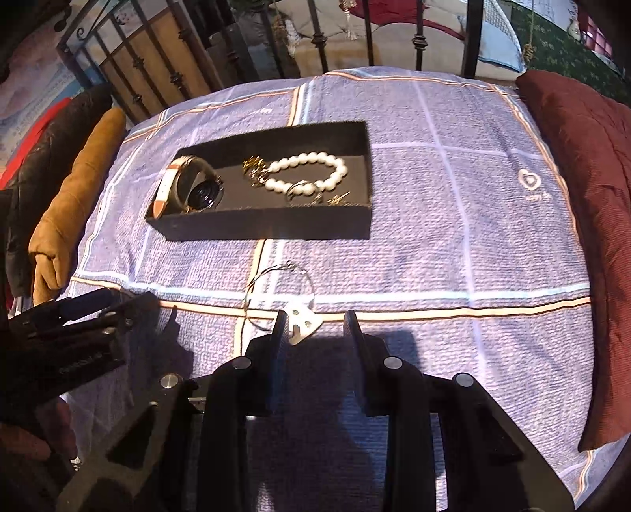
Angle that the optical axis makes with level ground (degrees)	59 deg
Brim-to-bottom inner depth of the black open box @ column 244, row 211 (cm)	4.1 centimetres
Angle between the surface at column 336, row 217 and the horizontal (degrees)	89 deg
